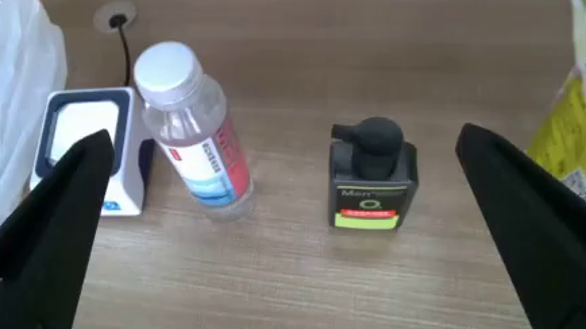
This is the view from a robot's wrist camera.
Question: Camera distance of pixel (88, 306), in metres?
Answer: 0.387 m

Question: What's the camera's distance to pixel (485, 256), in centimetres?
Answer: 38.6 cm

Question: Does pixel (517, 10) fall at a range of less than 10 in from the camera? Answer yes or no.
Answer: no

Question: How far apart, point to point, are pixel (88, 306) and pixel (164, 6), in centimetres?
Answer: 36.9 cm

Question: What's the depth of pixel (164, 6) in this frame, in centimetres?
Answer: 54.3 cm

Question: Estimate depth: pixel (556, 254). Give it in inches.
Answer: 3.4 in

